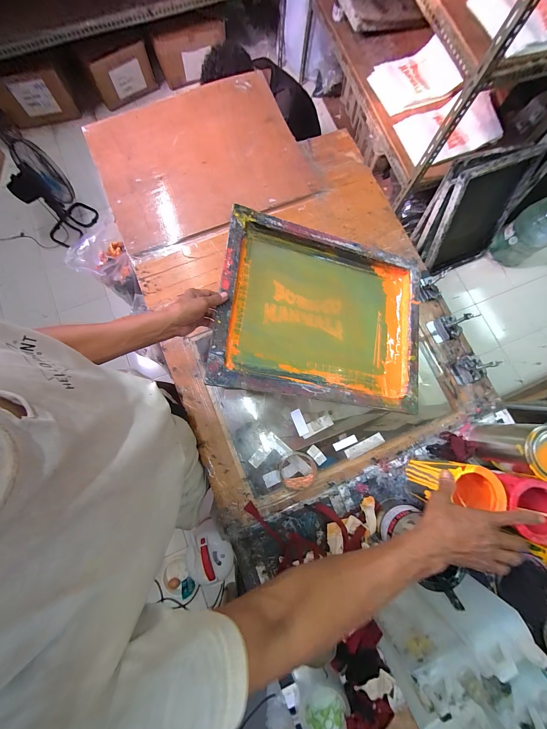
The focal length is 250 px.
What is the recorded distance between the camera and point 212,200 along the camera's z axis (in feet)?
2.296

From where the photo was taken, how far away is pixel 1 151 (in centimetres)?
143.1

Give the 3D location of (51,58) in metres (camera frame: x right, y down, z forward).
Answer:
(-1.134, -1.544, 1.298)

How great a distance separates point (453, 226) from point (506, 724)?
166.5cm

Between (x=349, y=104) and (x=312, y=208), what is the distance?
4.920 ft

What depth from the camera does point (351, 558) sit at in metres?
0.326

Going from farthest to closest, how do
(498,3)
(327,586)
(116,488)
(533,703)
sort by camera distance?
1. (498,3)
2. (533,703)
3. (327,586)
4. (116,488)

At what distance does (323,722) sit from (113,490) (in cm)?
66.7

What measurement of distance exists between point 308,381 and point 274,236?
353 mm

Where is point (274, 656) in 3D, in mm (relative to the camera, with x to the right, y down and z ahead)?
(0, 299, 240)

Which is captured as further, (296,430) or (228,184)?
(228,184)

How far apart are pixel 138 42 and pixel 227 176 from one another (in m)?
1.428

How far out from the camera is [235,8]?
1499 millimetres

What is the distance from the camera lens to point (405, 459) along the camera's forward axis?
1.947 feet

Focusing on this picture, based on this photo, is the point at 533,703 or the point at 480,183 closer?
the point at 533,703

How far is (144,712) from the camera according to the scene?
0.161 meters

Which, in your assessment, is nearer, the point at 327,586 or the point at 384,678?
the point at 327,586

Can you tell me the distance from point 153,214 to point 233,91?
467mm

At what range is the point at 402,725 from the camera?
46.1 centimetres

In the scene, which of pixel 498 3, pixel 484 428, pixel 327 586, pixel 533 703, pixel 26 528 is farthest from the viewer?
pixel 498 3

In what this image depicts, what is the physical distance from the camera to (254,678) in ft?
0.735

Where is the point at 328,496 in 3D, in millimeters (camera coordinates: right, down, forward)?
(126, 314, 571)

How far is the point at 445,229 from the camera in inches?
51.58
